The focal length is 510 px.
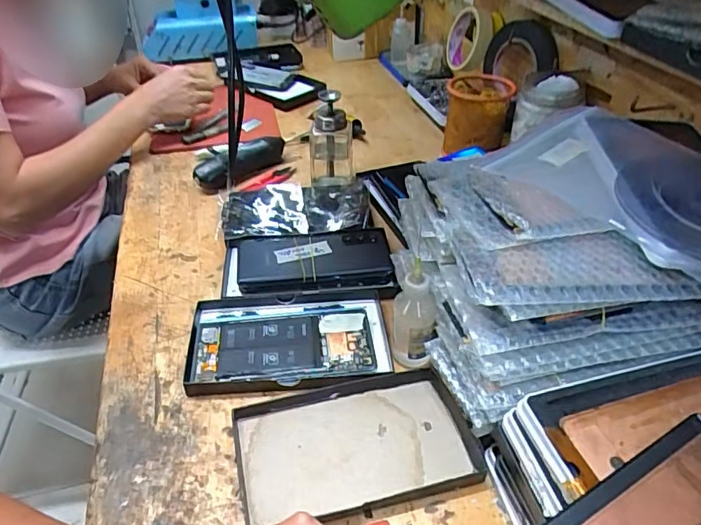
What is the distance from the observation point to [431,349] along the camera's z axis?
1.337 ft

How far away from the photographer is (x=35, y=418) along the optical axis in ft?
2.727

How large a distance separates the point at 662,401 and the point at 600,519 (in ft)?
0.346

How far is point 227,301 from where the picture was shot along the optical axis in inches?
19.39

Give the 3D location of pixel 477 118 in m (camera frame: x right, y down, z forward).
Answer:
(0.160, -0.184, 0.661)

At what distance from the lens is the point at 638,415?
0.333m

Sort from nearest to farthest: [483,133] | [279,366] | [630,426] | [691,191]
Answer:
[630,426] → [691,191] → [279,366] → [483,133]

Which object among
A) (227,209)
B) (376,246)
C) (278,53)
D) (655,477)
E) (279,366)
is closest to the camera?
(655,477)

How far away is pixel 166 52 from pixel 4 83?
0.527 metres

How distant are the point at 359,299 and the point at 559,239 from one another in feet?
0.658

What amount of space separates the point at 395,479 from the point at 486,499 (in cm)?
6.4

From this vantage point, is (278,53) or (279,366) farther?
(278,53)

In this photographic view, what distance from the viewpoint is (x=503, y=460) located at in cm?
35.9

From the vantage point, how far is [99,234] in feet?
2.580

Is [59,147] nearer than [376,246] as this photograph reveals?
No

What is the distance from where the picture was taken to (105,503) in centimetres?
35.0

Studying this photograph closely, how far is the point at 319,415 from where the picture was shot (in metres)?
0.410

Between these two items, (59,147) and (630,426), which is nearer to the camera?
(630,426)

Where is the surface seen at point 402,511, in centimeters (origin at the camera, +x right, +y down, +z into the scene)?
(3.5, 17.3, 35.6)

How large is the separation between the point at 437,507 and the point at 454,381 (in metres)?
0.088

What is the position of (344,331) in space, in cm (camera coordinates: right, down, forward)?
(-0.6, 6.3, 46.4)

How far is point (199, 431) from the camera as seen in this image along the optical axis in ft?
1.302

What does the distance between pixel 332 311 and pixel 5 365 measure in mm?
624
